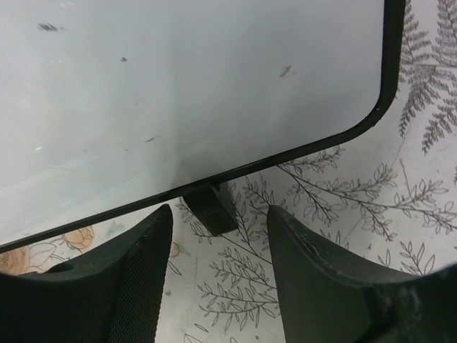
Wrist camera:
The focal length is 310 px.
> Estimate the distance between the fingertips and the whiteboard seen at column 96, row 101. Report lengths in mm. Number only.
79
